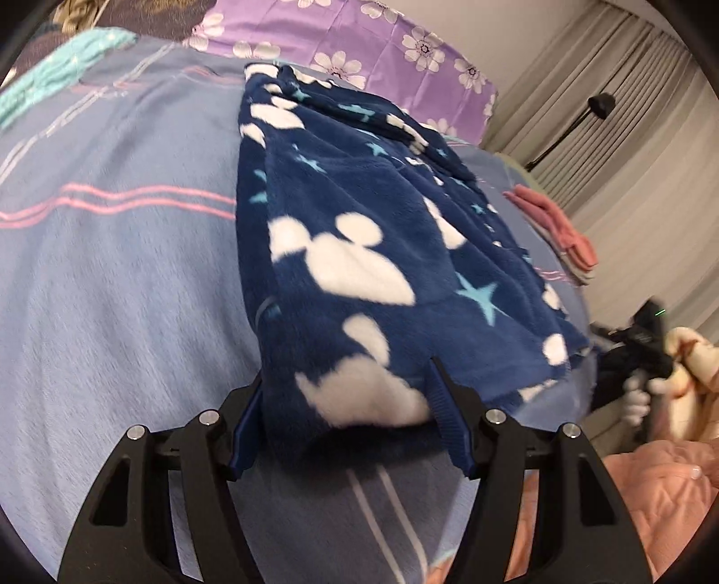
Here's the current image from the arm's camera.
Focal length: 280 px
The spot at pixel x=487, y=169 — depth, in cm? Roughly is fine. 86cm
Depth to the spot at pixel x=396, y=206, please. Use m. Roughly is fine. 0.19m
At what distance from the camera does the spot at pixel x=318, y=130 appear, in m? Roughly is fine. 0.24m
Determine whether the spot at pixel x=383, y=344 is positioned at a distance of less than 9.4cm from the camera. No
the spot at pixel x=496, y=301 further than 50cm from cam No
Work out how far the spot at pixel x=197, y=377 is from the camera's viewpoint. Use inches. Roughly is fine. 4in
